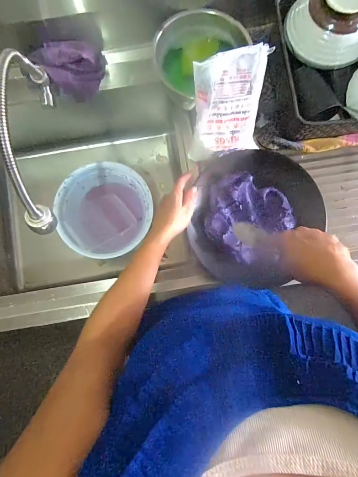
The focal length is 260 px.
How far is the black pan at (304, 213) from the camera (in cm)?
53.3
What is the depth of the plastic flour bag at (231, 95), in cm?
45.8
